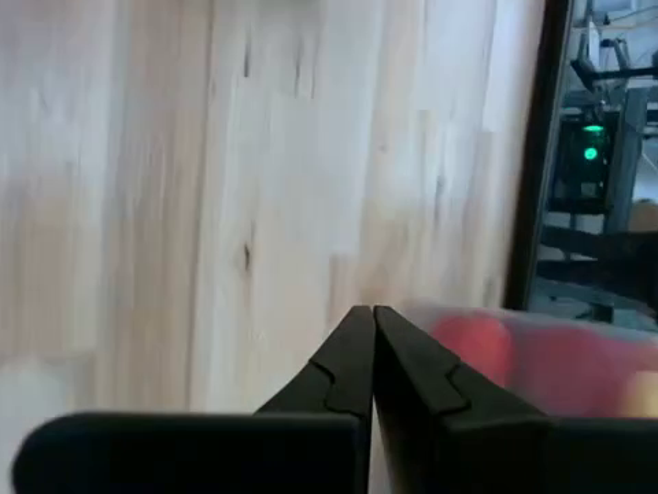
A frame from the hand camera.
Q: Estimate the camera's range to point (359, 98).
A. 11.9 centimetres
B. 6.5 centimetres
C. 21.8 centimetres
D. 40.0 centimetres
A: C
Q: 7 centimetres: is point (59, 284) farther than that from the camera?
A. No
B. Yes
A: B
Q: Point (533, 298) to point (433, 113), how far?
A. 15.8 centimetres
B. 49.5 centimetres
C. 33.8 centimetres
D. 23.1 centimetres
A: D
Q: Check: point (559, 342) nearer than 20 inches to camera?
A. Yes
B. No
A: A
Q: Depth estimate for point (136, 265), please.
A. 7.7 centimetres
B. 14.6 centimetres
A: B
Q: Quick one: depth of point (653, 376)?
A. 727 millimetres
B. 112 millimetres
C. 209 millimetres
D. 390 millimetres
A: C
